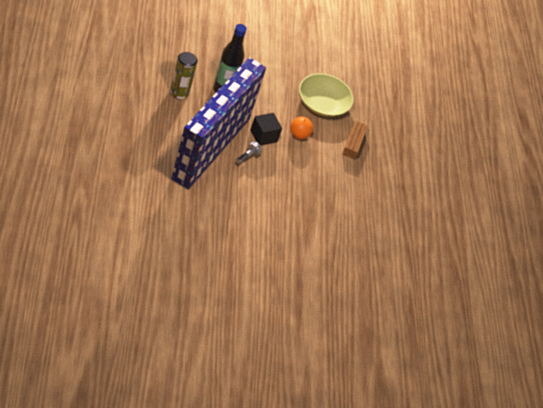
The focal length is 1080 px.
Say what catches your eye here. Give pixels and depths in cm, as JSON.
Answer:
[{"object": "bolt", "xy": [251, 151], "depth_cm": 282.6}, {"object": "bottle", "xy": [231, 57], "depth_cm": 284.8}]

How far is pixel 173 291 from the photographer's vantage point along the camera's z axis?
8.334 feet

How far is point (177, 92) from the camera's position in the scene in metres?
2.891

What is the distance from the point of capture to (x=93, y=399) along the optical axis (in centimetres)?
232.7

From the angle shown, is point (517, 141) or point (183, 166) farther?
point (517, 141)

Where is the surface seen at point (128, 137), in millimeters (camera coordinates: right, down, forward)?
(-369, -172, 2793)

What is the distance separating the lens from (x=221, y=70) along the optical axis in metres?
2.895

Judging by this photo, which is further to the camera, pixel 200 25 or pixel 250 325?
pixel 200 25

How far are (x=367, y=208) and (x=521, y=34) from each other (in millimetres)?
969

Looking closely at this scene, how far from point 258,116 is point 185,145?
1.005 feet

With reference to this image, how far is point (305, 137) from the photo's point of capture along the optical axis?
290.2 centimetres

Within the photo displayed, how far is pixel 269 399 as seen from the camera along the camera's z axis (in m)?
2.426

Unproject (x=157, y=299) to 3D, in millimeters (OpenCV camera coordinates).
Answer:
(-265, 222, 2516)

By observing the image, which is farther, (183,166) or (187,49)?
(187,49)

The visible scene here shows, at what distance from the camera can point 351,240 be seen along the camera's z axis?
2.758 metres

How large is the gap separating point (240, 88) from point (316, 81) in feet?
1.328

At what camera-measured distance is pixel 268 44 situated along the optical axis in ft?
10.257

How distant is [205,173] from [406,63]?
79.5cm
